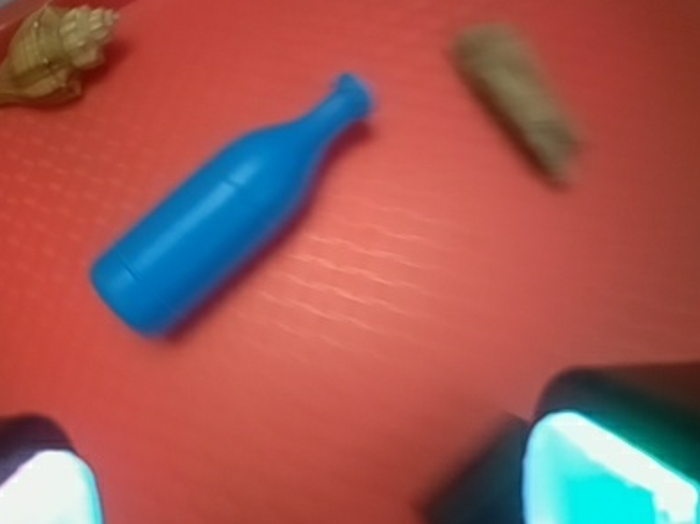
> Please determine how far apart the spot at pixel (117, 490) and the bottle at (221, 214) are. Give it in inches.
4.0 in
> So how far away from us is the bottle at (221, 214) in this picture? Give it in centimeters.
19.4 cm
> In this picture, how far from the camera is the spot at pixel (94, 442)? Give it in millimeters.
200 mm
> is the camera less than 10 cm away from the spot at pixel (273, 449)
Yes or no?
No
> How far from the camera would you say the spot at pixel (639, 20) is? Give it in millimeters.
222 mm
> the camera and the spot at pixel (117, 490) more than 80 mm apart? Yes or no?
Yes
